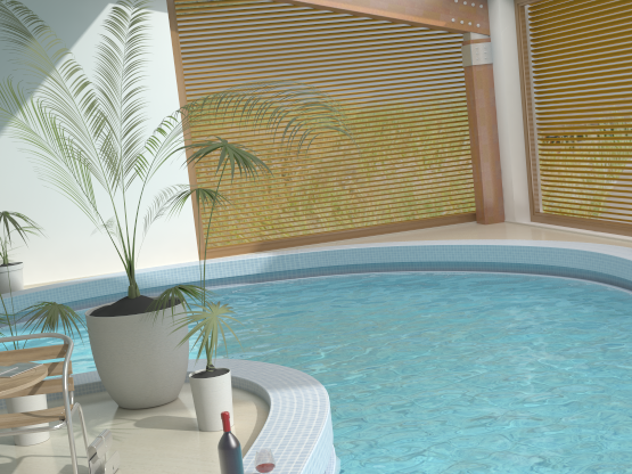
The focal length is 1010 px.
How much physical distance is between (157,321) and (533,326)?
150 inches

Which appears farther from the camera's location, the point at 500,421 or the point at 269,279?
the point at 269,279

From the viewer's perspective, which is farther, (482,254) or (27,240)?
(27,240)

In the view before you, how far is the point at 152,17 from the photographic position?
13042mm

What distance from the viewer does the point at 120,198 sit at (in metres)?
13.1

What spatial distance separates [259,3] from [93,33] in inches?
92.3

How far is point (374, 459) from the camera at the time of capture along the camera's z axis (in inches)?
229

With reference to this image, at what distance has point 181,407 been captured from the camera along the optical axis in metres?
6.43

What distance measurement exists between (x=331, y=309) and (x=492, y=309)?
1753mm

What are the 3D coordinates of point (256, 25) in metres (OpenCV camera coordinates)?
(-0.81, -2.88, 13.88)

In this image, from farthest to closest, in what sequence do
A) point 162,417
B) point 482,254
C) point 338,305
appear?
point 482,254 → point 338,305 → point 162,417

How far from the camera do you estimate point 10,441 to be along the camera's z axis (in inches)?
239

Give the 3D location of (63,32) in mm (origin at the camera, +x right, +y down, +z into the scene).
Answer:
(-3188, -2574, 12764)

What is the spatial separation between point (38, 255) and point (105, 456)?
8.03 metres

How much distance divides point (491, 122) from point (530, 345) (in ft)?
21.2

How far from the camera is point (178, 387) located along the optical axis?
21.5 ft

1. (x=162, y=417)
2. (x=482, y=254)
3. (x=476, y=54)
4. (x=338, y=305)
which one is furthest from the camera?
(x=476, y=54)

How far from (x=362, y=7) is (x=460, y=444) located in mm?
8616

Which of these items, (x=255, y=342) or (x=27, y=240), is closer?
(x=255, y=342)

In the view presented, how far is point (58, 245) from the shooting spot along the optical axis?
13.0 metres

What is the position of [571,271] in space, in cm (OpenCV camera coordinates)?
(274, 38, 1091)

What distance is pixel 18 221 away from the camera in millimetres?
12809

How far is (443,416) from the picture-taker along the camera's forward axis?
21.4 ft
